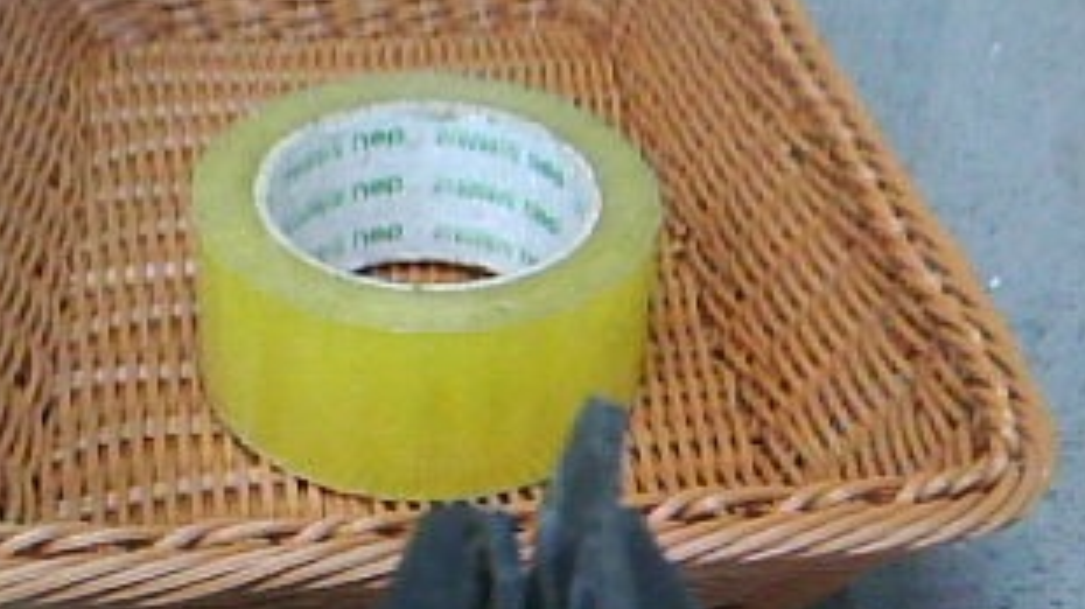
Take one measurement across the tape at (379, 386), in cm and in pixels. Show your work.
Real size ≈ 10.1 cm
Opposite edges: (201, 287), (652, 287)
Apparent size = 652 − 201 = 451 px
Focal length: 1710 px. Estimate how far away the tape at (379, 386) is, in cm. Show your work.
Depth = focal length × real size / apparent size = 1710 × 10.1 / 451 = 38.3 cm
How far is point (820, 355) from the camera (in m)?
0.41
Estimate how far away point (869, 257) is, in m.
0.41
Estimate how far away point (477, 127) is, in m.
0.43
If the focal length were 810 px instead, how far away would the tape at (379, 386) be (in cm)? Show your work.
Depth = focal length × real size / apparent size = 810 × 10.1 / 451 = 18.1 cm
